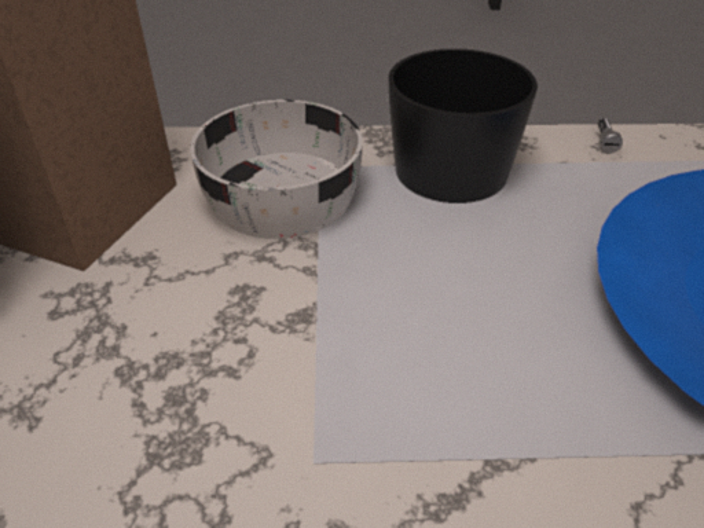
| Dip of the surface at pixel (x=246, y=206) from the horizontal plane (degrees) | 85 deg |
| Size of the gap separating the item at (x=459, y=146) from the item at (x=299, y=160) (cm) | 2 cm |
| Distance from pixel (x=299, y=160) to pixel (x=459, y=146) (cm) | 12 cm |
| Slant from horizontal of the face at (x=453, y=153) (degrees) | 84 deg |
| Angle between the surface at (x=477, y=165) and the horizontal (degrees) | 83 deg |
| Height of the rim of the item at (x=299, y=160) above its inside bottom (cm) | 4 cm |
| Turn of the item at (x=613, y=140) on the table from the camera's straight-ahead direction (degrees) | 5 deg |
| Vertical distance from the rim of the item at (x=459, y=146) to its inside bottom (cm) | 6 cm |
